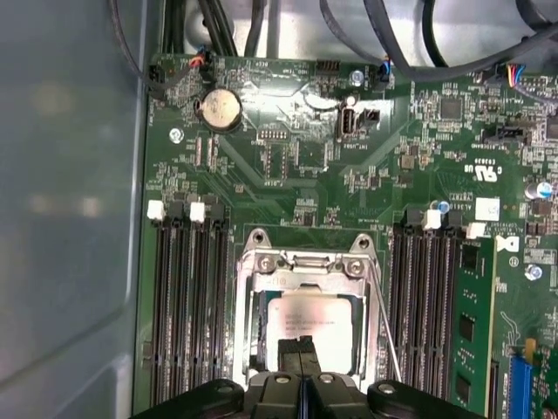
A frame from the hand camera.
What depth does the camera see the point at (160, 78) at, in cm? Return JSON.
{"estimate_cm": 17.6}
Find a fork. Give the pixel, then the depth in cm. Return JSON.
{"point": null, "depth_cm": null}
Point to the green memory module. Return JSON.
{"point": [471, 328]}
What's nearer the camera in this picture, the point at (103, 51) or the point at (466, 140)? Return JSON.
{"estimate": "point at (103, 51)"}
